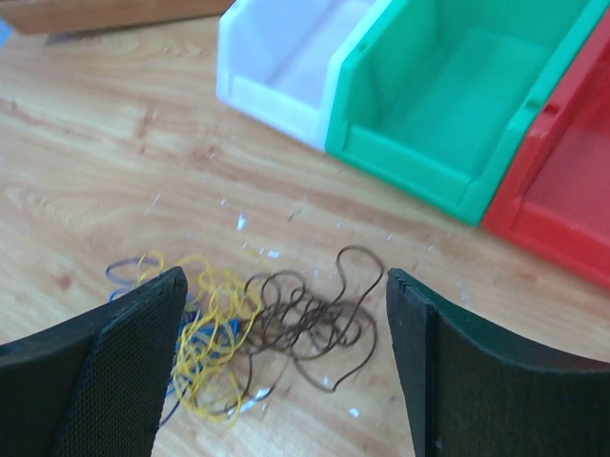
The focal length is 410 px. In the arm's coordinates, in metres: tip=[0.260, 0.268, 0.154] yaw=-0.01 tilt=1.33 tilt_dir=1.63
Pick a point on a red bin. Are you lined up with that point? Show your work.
Red bin: at (602, 200)
Going straight down, the gripper lands at: (353, 345)
Offset right in the image ≈ 0.167 m
Offset up in the image ≈ 0.082 m
Image right, in the arm's axes = (cos(yaw), sin(yaw)) = (cos(-0.01), sin(-0.01)) = (1.000, -0.010)
Image up, in the arm's axes = (-sin(yaw), cos(yaw)) = (0.010, 1.000)
Move = offset right × image right + offset up × image up = 0.167 × (1.000, -0.010) + 0.082 × (0.010, 1.000) = (0.168, 0.080) m
Goal = tip + move = (0.260, 0.268) + (0.168, 0.080) = (0.428, 0.348) m
Length of the move = √(0.168² + 0.080²) = 0.186 m
Lined up (within 0.02 m)? 0.186 ≥ 0.02, so no
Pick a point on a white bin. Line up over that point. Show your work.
White bin: at (288, 40)
Going straight down, the gripper lands at: (353, 345)
Offset right in the image ≈ -0.043 m
Offset up in the image ≈ 0.272 m
Image right, in the arm's axes = (cos(yaw), sin(yaw)) = (cos(-0.01), sin(-0.01)) = (1.000, -0.010)
Image up, in the arm's axes = (-sin(yaw), cos(yaw)) = (0.010, 1.000)
Move = offset right × image right + offset up × image up = -0.043 × (1.000, -0.010) + 0.272 × (0.010, 1.000) = (-0.040, 0.272) m
Goal = tip + move = (0.260, 0.268) + (-0.040, 0.272) = (0.220, 0.540) m
Length of the move = √((-0.040)² + 0.272²) = 0.275 m
Lined up already (within 0.02 m)? 0.275 ≥ 0.02, so no
